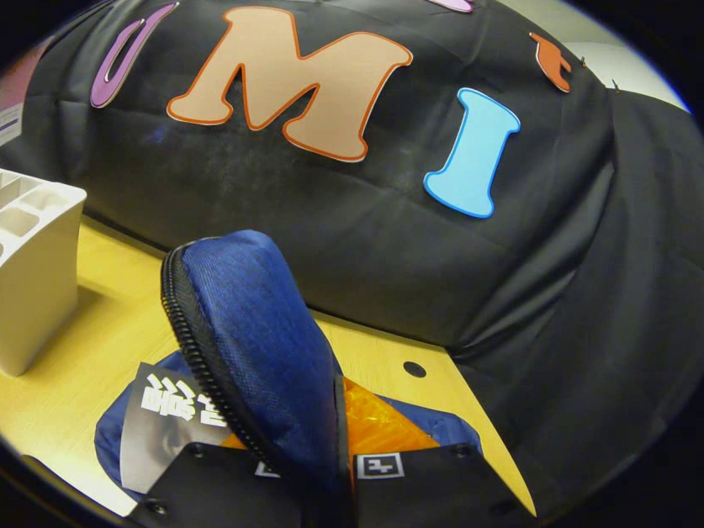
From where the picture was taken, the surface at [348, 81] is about 0.353 metres away.
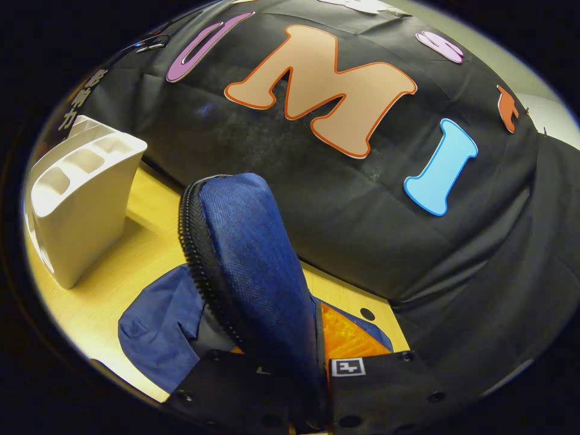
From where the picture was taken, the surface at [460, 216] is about 0.399 metres away.
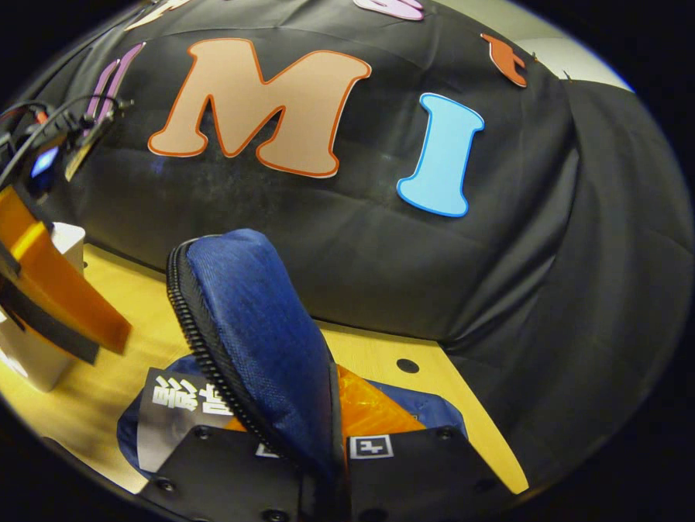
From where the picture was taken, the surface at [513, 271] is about 0.554 metres away.
